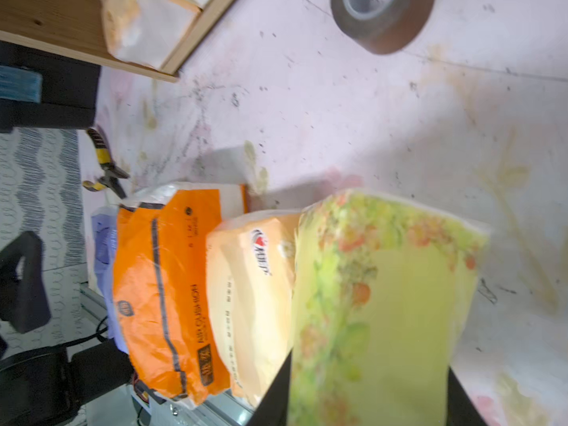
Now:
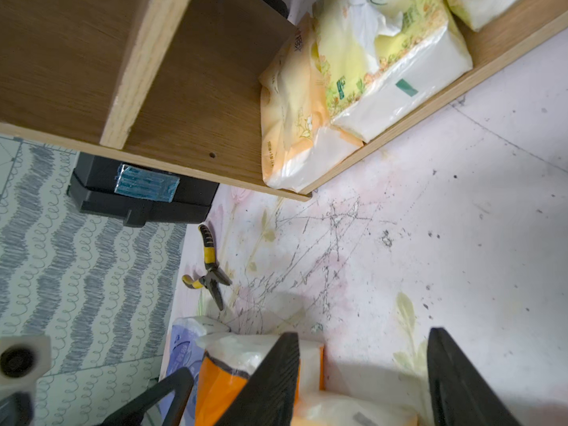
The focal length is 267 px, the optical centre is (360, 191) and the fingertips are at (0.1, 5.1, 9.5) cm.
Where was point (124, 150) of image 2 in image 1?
out of view
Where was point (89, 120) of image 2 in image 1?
out of view
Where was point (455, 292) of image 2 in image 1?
[276, 129]
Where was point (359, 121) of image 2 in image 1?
out of view
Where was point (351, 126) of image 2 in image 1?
out of view
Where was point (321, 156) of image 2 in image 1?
[158, 23]
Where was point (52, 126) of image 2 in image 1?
out of view
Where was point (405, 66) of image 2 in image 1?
out of view
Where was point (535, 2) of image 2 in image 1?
out of view
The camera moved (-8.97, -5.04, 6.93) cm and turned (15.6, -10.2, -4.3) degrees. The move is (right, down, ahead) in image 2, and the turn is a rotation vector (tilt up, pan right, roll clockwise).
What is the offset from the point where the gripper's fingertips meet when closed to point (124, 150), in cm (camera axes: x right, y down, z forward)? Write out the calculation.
Same point in image 1: out of view, so can't triangulate
Depth by eye ≈ 18.0 cm
Right of the camera ≈ -15.9 cm
Down from the camera ≈ -2.6 cm
From the fingertips = (right, down, depth) - fingertips = (-15.9, -2.6, 18.0) - (0.1, 5.1, 9.5) = (-16.0, -7.7, 8.5) cm
Between the fingers? no
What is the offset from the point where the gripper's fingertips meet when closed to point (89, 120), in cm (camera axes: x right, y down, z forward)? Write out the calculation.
Same point in image 1: out of view, so can't triangulate
Depth by eye ≈ 17.0 cm
Right of the camera ≈ -17.3 cm
Down from the camera ≈ -4.2 cm
From the fingertips = (right, down, depth) - fingertips = (-17.3, -4.2, 17.0) - (0.1, 5.1, 9.5) = (-17.4, -9.3, 7.5) cm
Between the fingers? no
